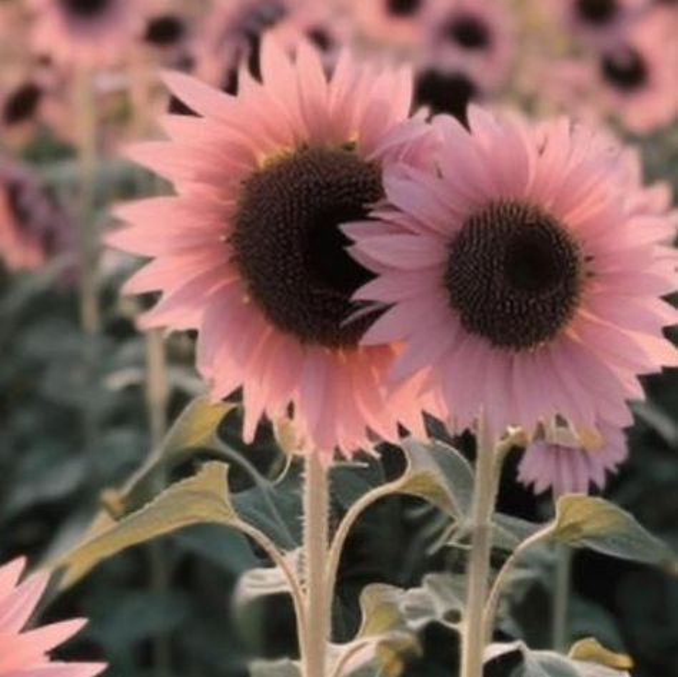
the pink flower in background at column 279, row 239 observed depth: 1.79 meters
range to the flower disc florets at column 306, row 242: 1.77 meters
camera-to-spot at pixel column 306, row 66 distance: 1.79 meters
depth at the green leaf at column 158, row 520: 1.78 meters
distance from the pink flower in background at column 279, row 239 to the flower disc florets at column 306, row 242: 0.02 meters
the spot at pixel column 200, row 321 distance from viewpoint: 1.78 meters
the spot at pixel column 198, row 319 observed depth: 1.79 meters
